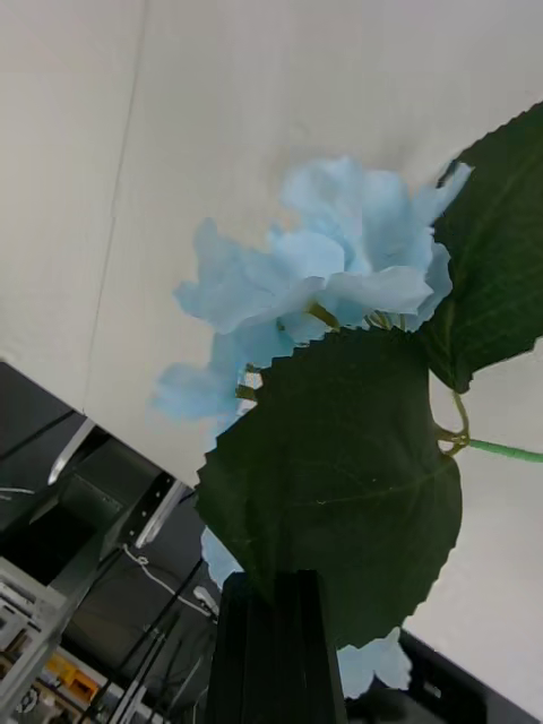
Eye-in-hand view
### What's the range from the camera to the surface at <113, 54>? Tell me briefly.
Somewhere near 21.1 cm.

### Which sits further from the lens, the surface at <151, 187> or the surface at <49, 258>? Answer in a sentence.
The surface at <49, 258> is the farther one.

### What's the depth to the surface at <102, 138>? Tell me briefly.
24.0 cm from the camera.

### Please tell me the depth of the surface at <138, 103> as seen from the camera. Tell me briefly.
About 22.0 cm.

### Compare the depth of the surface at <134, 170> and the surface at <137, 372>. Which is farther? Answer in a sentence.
That would be the surface at <137, 372>.

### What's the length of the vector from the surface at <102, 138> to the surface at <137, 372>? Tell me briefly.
Around 17.2 cm, point to point.

